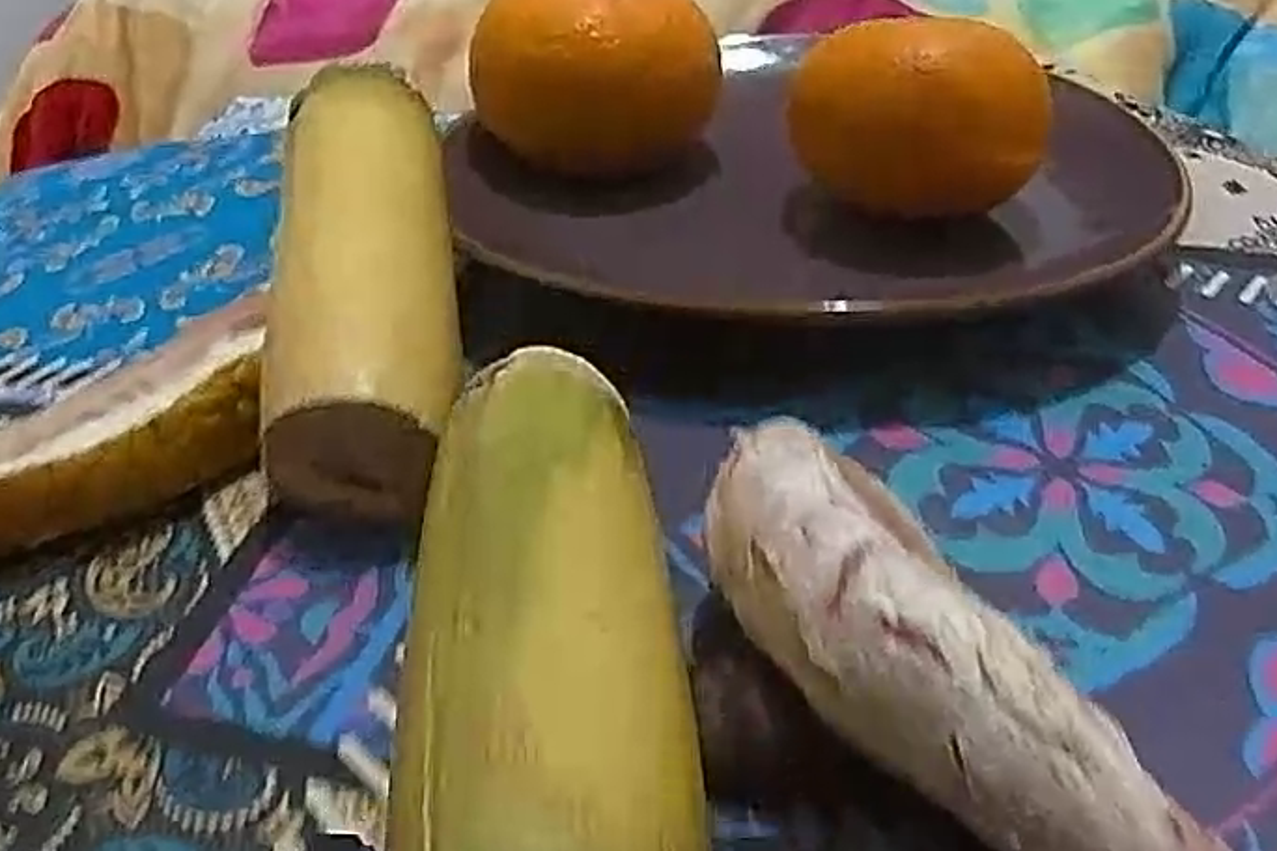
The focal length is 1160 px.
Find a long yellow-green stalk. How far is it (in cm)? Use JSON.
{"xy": [544, 844], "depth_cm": 10.5}
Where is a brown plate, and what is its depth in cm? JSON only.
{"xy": [730, 230], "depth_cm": 26.9}
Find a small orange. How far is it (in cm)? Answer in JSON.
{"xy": [917, 111], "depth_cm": 22.8}
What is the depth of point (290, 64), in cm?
57.9
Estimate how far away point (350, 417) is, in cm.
18.7
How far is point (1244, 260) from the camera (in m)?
0.247
